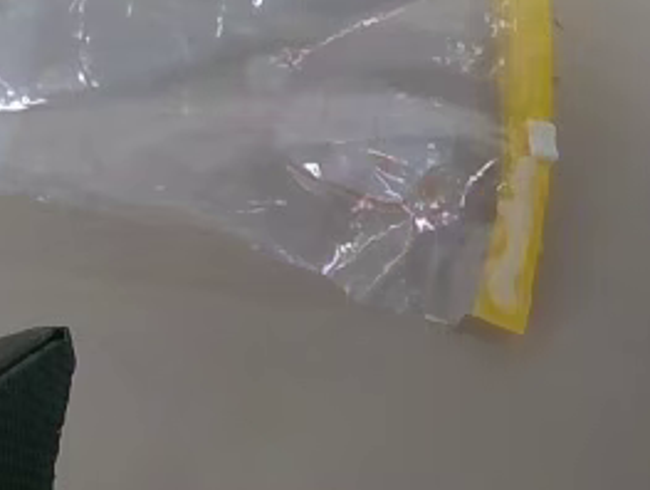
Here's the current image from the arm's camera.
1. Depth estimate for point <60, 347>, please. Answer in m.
0.097
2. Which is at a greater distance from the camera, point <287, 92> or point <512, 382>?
point <287, 92>
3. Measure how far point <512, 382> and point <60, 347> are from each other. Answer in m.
0.101
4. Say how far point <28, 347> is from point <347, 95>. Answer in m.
0.143
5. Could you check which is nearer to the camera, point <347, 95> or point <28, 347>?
point <28, 347>
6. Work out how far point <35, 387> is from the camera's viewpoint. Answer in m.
0.090
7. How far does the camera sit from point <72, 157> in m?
0.197
